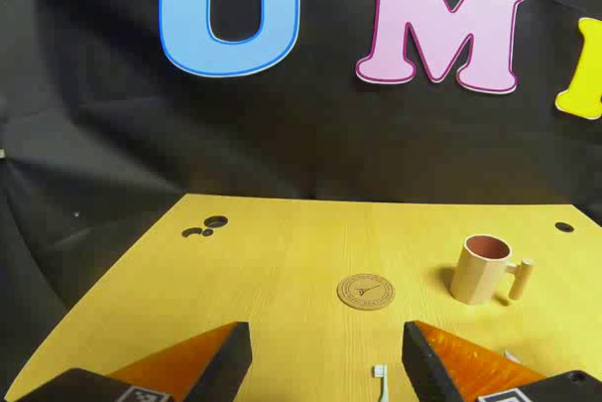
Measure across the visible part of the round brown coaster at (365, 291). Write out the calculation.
Actual size ~ 9.0 cm
Edges: (336, 291), (394, 291)
Size in pixels = 394 - 336 = 58 px
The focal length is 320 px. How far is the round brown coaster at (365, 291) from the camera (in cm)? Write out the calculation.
Distance from the camera = focal length * actual size / size in pixels = 320 * 9.0 / 58 = 49.7 cm
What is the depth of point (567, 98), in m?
0.59
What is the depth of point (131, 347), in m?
0.30
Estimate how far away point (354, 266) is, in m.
0.53
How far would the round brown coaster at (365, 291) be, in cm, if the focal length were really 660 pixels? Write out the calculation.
Distance from the camera = focal length * actual size / size in pixels = 660 * 9.0 / 58 = 102.4 cm
